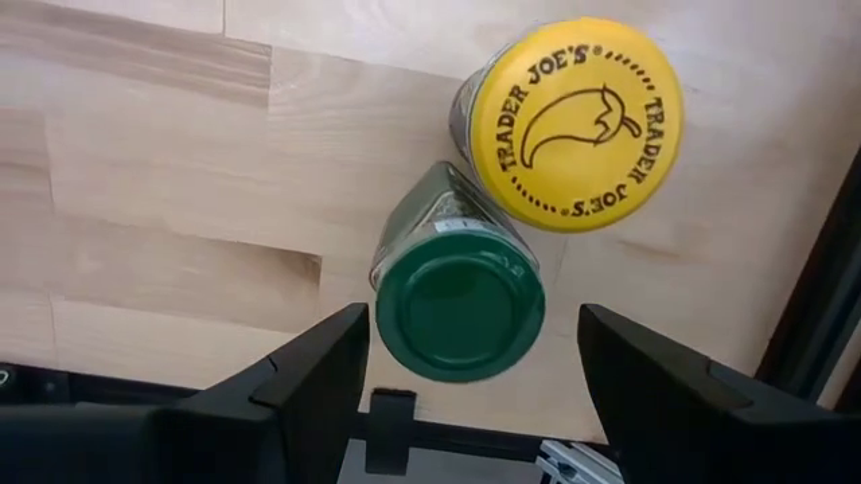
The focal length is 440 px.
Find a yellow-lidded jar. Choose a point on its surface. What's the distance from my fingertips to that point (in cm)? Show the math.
Where the fingertips would meet: pixel (473, 318), depth: about 10.9 cm
Yellow-lidded jar: pixel (567, 121), depth: about 9.6 cm
Ahead = object depth - fingertip depth = 9.6 - 10.9 = -1.3 cm
Right of the fingertips: about 2.0 cm
Down from the fingertips: about -4.6 cm
Total distance = sqrt(ahead^2 + right^2 + down^2) = sqrt((-1.3)^2 + 2.0^2 + (-4.6)^2) = 5.2 cm
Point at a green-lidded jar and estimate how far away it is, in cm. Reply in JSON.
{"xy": [455, 281], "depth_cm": 10.8}
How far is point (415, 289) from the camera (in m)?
0.11
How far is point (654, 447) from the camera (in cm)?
7.3
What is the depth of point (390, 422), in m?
0.25
